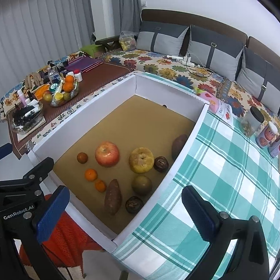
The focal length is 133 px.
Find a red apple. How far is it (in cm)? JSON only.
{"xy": [107, 154], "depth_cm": 33.0}
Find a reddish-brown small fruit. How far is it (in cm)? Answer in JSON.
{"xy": [82, 157], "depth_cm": 36.0}
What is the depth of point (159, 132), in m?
0.42
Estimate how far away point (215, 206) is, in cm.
27.4
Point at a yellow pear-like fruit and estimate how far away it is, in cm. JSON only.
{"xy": [141, 160], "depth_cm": 31.5}
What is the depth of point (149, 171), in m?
0.35
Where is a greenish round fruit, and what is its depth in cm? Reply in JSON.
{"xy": [141, 184], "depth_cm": 29.2}
